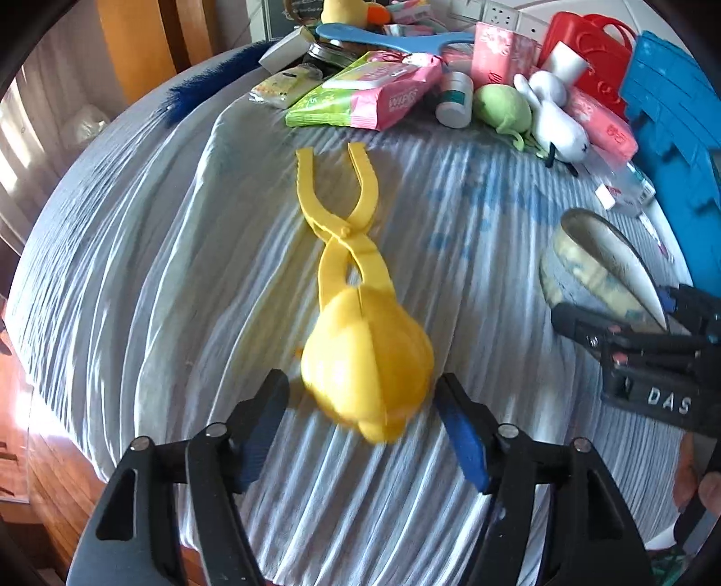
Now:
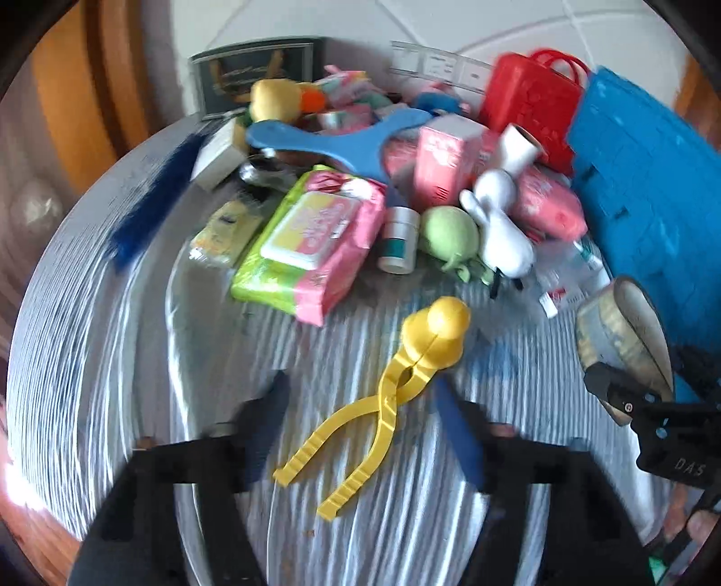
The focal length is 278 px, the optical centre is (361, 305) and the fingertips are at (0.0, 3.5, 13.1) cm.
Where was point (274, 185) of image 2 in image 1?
[337, 62]
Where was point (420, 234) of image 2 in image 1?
[475, 98]
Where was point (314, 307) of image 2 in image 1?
[369, 109]
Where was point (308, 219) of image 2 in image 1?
[369, 69]
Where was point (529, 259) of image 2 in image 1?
[582, 139]
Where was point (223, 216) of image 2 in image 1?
[284, 73]
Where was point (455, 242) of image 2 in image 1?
[508, 102]
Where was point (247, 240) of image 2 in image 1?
[305, 91]
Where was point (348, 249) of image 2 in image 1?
[406, 81]
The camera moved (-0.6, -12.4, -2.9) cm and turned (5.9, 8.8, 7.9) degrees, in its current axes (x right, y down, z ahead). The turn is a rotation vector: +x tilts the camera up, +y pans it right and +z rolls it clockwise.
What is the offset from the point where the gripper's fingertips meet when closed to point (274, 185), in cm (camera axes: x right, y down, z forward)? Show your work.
Match in image 1: (337, 62)
Lens distortion: too large to triangulate
Estimated depth ≈ 27.7 cm
Right of the camera ≈ -9.6 cm
Down from the camera ≈ -13.4 cm
Offset = (right, down, depth) − fingertips = (-9.6, -13.4, 27.7) − (0.0, 3.5, 13.1) = (-9.6, -16.9, 14.6) cm
If I closed now, would that point be between the fingertips? no
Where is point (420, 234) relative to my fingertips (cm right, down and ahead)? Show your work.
Match in image 1: (475, 98)
Lens distortion: too large to triangulate
Estimated depth ≈ 26.5 cm
Right of the camera ≈ 5.8 cm
Down from the camera ≈ -7.1 cm
Offset = (right, down, depth) − fingertips = (5.8, -7.1, 26.5) − (0.0, 3.5, 13.1) = (5.8, -10.6, 13.4) cm
If I closed now, would that point be between the fingertips? no
